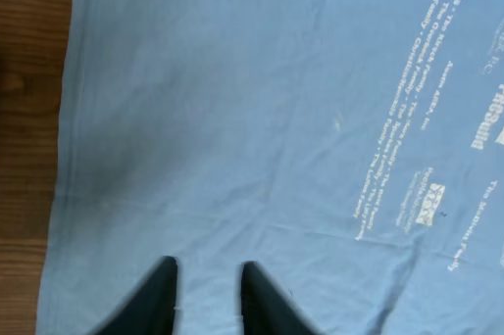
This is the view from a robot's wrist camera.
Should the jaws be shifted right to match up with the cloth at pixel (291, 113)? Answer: Yep.
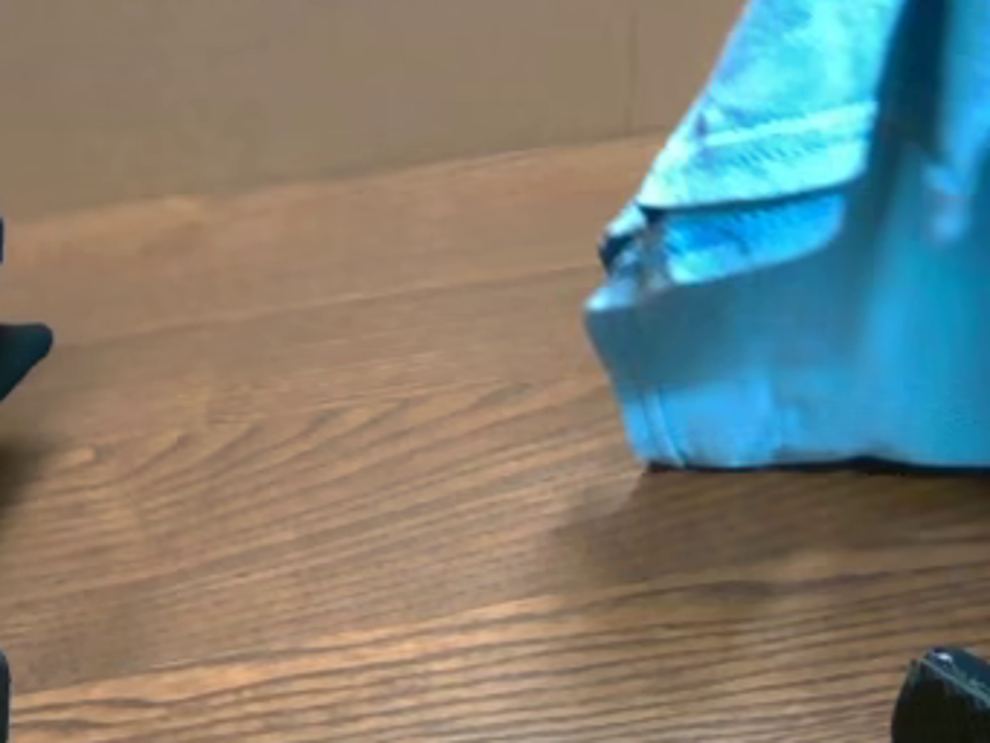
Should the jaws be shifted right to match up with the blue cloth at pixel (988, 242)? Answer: Yep.
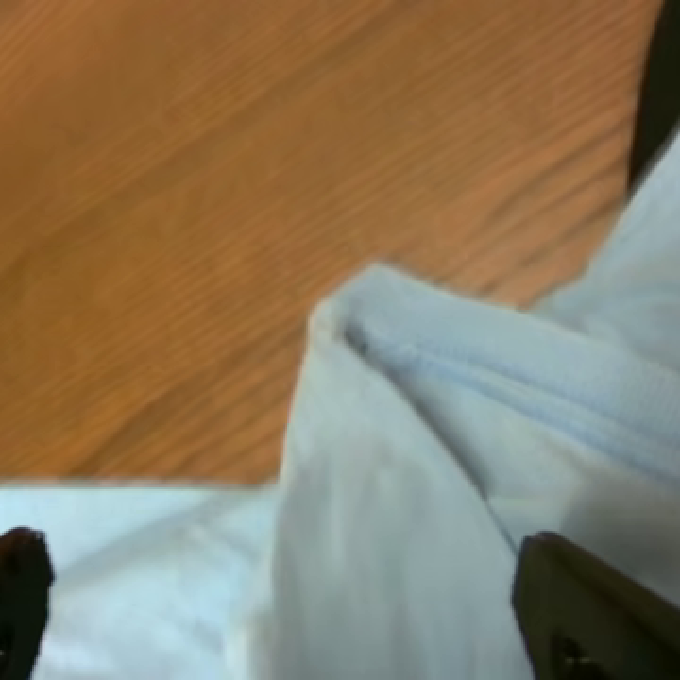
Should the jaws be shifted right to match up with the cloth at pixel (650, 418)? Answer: Yep.
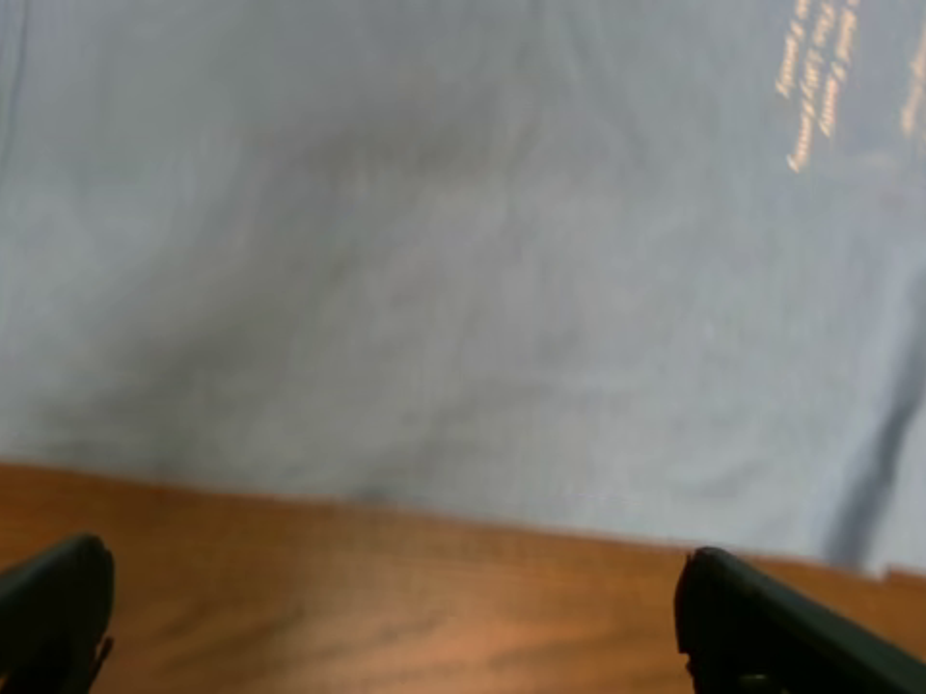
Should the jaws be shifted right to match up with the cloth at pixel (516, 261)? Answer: Yep.
